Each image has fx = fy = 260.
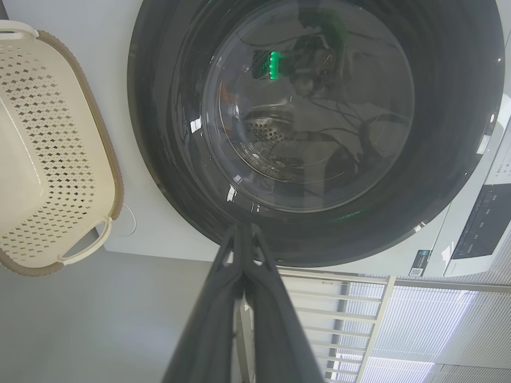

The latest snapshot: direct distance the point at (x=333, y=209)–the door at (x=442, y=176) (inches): 5.8
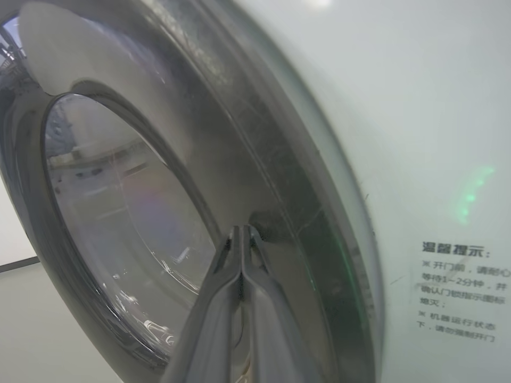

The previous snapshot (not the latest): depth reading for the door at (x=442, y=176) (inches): 13.0
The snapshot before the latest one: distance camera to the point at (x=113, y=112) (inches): 14.7
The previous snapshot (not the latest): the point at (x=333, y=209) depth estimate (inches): 15.9
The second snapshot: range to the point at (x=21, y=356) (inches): 27.3
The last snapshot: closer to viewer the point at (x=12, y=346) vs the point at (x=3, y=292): point at (x=12, y=346)
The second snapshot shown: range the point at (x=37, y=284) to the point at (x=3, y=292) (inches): 5.9
